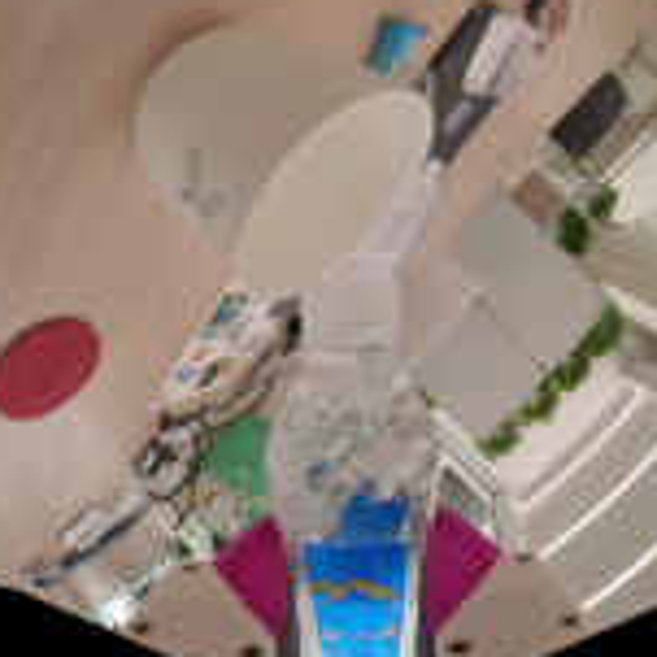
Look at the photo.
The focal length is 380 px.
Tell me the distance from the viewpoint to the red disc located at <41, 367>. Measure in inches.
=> 7.2 inches
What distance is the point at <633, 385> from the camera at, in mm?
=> 5870 millimetres
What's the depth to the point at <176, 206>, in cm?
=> 12.0 centimetres
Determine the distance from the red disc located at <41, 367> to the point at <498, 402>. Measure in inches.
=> 114.3 inches
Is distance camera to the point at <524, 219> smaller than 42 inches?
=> nope
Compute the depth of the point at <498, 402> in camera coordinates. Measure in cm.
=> 263.8 centimetres
